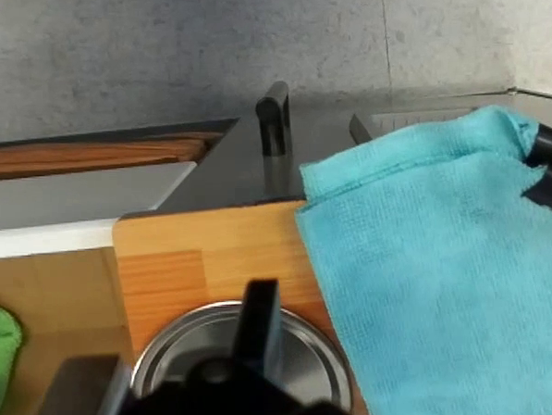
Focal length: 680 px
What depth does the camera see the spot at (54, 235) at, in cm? Approx. 33.2cm.
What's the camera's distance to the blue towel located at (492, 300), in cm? Approx. 30.7cm.
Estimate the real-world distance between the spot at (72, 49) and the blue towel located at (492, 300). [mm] Approx. 700mm.
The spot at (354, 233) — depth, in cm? Approx. 30.4cm.
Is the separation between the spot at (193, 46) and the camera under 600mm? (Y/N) N.
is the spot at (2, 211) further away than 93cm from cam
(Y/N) N.
